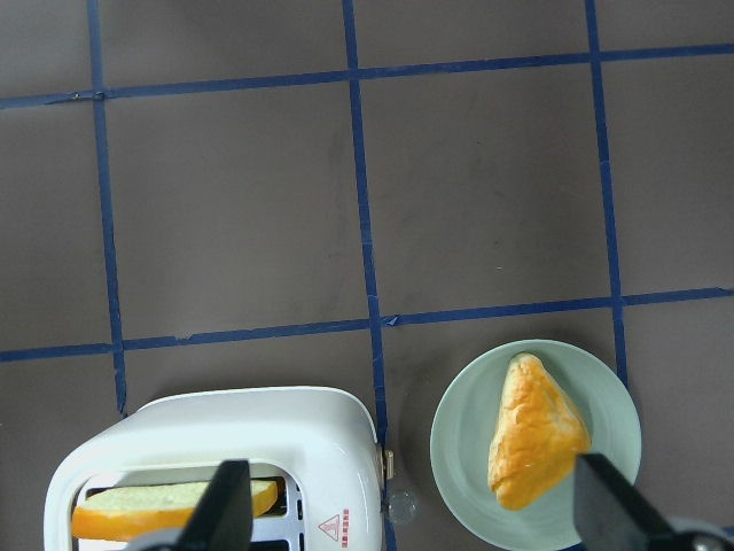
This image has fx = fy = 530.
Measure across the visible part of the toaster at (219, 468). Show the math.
Physical size ~ 25.7 cm
Endpoints: (57, 468), (391, 468)
Apparent size = 391 - 57 = 334 px
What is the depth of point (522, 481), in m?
0.477
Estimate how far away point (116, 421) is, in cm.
50.5
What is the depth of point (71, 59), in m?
0.502
